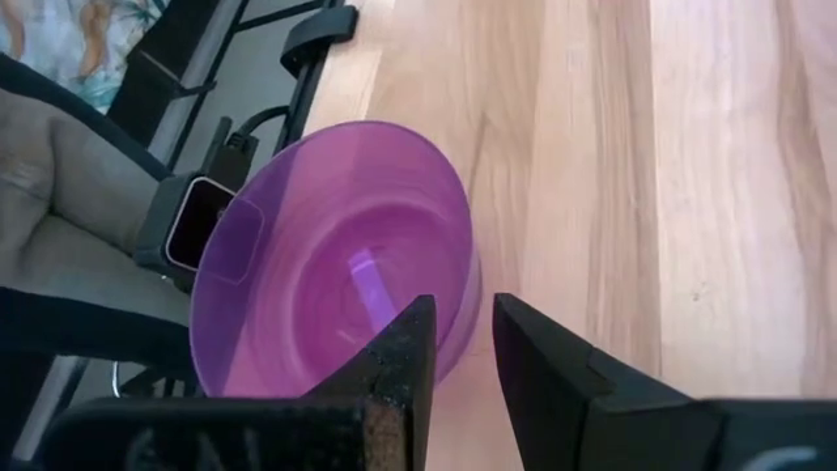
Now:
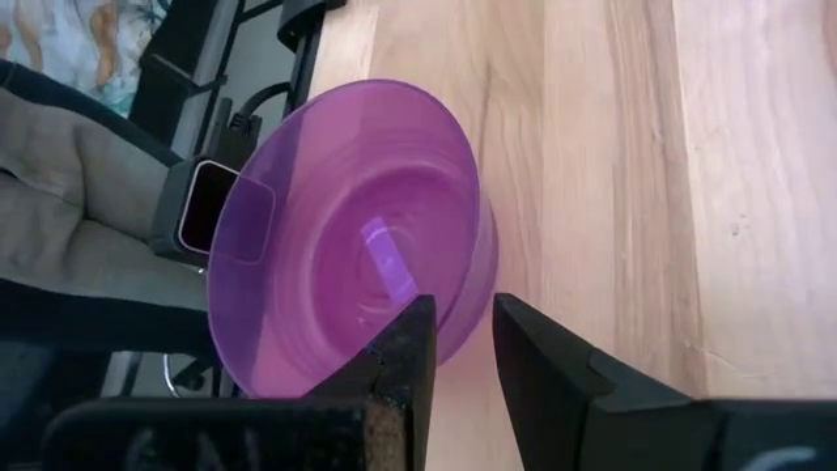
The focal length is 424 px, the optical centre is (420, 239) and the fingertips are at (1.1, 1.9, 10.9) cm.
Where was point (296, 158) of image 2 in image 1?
[288, 186]
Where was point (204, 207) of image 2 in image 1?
[194, 223]
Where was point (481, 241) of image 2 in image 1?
[472, 278]
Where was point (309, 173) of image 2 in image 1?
[300, 200]
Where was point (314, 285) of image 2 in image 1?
[296, 310]
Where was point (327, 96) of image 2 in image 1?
[326, 132]
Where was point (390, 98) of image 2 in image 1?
[387, 140]
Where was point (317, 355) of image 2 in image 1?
[291, 375]
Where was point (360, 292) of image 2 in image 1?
[341, 320]
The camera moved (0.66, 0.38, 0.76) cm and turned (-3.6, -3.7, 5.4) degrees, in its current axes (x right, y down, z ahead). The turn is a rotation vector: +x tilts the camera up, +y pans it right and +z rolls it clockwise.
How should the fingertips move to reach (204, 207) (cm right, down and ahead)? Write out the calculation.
Same point in image 1: (194, 223)
Lens distortion: small
Corrected for the turn = (194, 223) rotated by (3.6, 3.7, -5.4) degrees = (226, 217)
Disparity in x = 226 − 204 = 22 px
Pixels from centre = 226 − 420 = -194 px
Depth = (focal length × move right − pixels from centre × move ahead) ÷ disparity = (424 × 0.66 − (-194) × 0.76) ÷ 22 = (279.84 − (-147.44)) ÷ 22 = 427.28 ÷ 22 = 19.4 cm
Right of the camera = (x − centre x) × depth ÷ focal length = (204 − 420) × 19.4 ÷ 424 = -9.9 cm
Down from the camera = (y − centre y) × depth ÷ focal length = (207 − 239) × 19.4 ÷ 424 = -1.5 cm
From the fingertips = (right, down, depth) − fingertips = (-9.9, -1.5, 19.4) − (1.1, 1.9, 10.9) = (-11.0, -3.4, 8.5) cm
If I closed now, would that point be between the fingertips? no
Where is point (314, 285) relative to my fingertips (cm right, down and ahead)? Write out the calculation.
Same point in image 1: (296, 310)
Lens distortion: small
Corrected for the turn = (296, 310) rotated by (3.6, 3.7, -5.4) degrees = (332, 292)
Disparity in x = 332 − 314 = 18 px
Pixels from centre = 332 − 420 = -88 px
Depth = (focal length × move right − pixels from centre × move ahead) ÷ disparity = (424 × 0.66 − (-88) × 0.76) ÷ 18 = (279.84 − (-66.88)) ÷ 18 = 346.72 ÷ 18 = 19.3 cm
Right of the camera = (x − centre x) × depth ÷ focal length = (314 − 420) × 19.3 ÷ 424 = -4.8 cm
Down from the camera = (y − centre y) × depth ÷ focal length = (285 − 239) × 19.3 ÷ 424 = 2.1 cm
From the fingertips = (right, down, depth) − fingertips = (-4.8, 2.1, 19.3) − (1.1, 1.9, 10.9) = (-5.9, 0.2, 8.4) cm
If I closed now, would that point be between the fingertips? no
